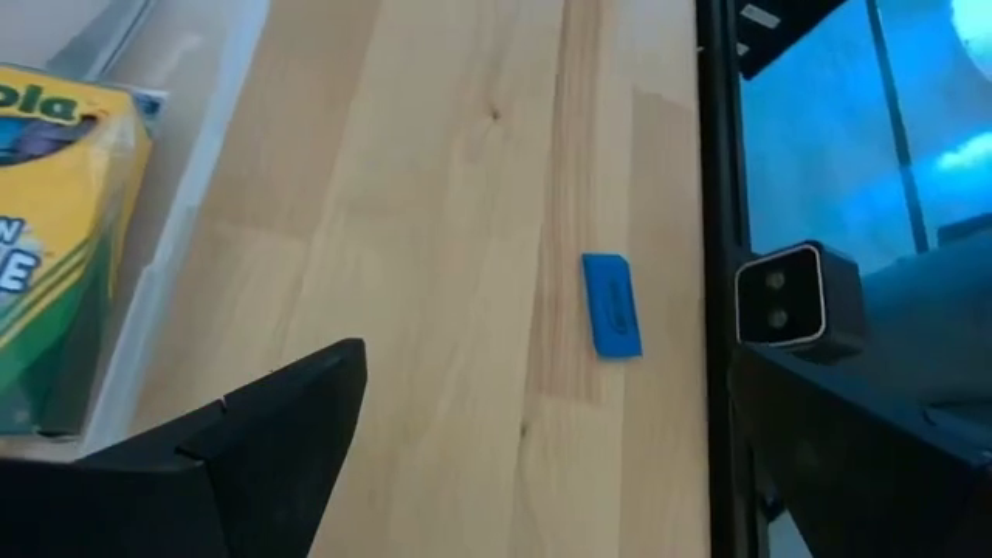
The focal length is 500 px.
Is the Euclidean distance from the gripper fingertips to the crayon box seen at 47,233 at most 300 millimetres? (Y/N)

Y

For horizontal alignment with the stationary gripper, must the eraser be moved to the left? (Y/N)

Y

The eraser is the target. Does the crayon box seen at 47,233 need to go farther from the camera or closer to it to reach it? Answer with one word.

farther

